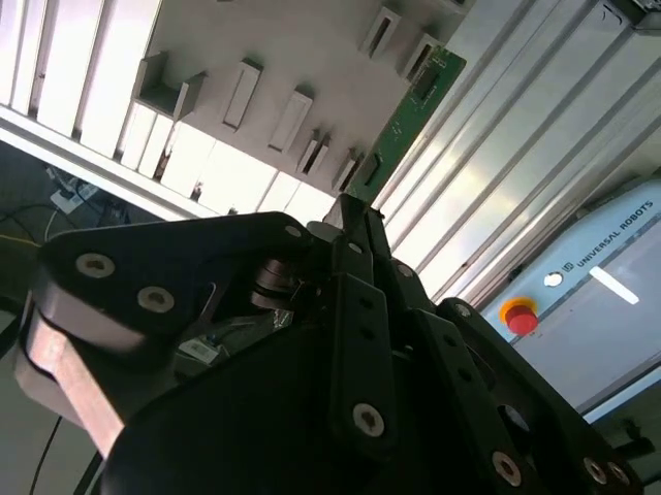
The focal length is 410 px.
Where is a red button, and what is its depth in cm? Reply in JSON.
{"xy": [522, 320], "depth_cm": 40.2}
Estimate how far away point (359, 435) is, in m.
0.06
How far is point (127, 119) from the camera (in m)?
0.37
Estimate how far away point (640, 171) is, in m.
0.37
